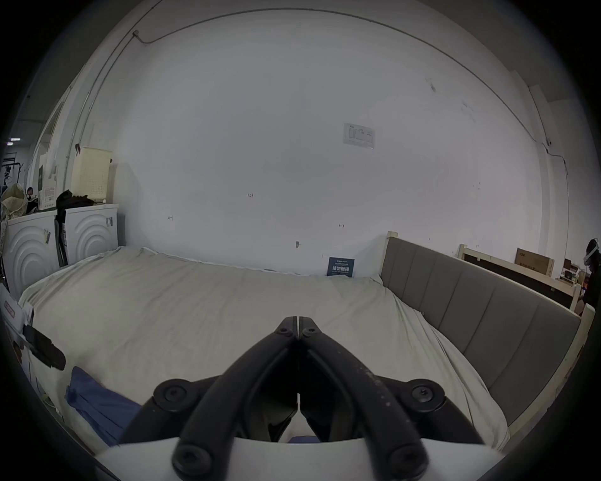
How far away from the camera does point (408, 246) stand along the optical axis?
834 mm

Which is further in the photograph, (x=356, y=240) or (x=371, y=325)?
(x=356, y=240)

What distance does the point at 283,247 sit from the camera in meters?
1.17

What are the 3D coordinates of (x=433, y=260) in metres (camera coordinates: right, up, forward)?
(0.555, -0.083, 0.611)

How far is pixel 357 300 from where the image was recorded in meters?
0.79

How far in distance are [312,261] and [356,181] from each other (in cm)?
60.3

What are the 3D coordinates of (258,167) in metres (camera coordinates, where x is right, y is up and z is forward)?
(-0.274, 0.469, 1.081)

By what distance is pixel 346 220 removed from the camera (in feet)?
3.75

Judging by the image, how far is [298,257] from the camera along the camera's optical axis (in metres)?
1.18

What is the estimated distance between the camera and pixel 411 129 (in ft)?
3.35

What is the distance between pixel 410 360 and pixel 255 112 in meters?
1.53

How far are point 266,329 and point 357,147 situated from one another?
1162 millimetres

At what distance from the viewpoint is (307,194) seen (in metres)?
1.11

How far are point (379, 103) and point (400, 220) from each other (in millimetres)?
895

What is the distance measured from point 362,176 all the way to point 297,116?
594 mm

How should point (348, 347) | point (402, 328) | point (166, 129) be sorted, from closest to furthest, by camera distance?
point (348, 347)
point (402, 328)
point (166, 129)

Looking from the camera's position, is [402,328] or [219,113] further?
[219,113]

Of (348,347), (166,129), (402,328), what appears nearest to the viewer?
(348,347)

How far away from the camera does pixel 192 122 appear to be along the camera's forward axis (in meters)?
1.00

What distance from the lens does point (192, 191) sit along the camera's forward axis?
109.6cm

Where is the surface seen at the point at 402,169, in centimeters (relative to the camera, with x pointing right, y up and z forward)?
(72.8, 50.8, 108.0)

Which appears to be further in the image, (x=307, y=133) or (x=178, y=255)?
(x=178, y=255)

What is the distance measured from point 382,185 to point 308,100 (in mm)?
787
